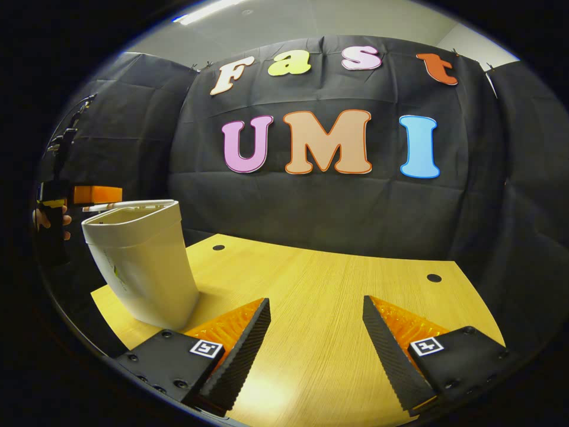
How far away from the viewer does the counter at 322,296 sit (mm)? 451 mm
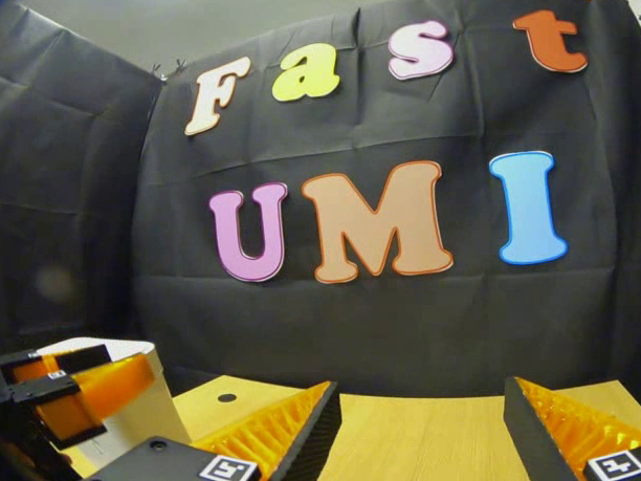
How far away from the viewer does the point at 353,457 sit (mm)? 500 mm
